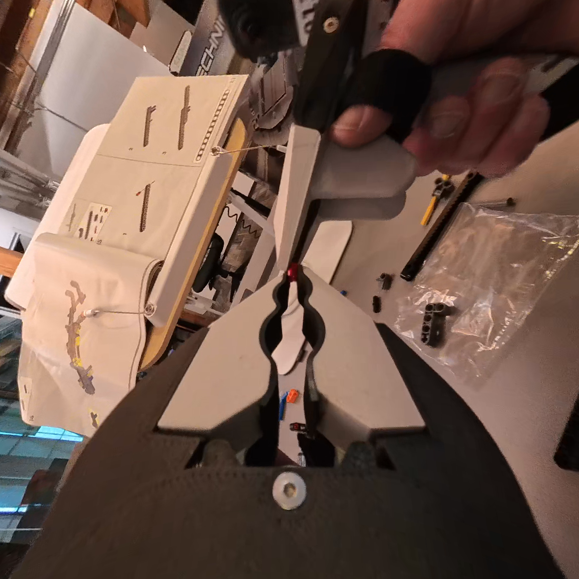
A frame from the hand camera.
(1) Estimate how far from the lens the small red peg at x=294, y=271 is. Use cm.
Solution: 13.6 centimetres
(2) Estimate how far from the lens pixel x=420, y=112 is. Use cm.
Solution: 13.5 centimetres
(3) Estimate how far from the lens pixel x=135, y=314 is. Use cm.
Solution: 28.6 centimetres
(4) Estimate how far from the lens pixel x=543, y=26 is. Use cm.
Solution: 11.6 centimetres
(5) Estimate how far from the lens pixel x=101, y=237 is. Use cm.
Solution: 34.0 centimetres
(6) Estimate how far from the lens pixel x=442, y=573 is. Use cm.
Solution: 3.8 centimetres
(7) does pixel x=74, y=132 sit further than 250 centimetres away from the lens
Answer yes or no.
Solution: Yes
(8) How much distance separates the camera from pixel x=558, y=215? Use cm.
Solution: 16.0 centimetres
